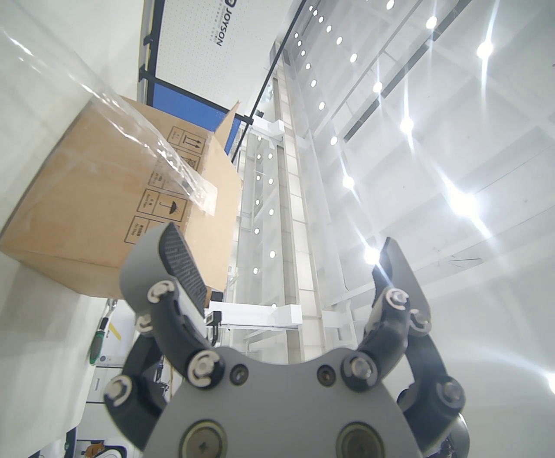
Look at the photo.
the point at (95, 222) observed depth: 20.9 centimetres
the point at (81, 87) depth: 23.4 centimetres
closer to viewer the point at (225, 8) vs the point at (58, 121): The point at (58, 121)
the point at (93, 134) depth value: 24.0 centimetres
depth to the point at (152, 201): 24.1 centimetres
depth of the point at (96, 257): 19.8 centimetres
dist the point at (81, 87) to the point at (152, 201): 17.2 centimetres
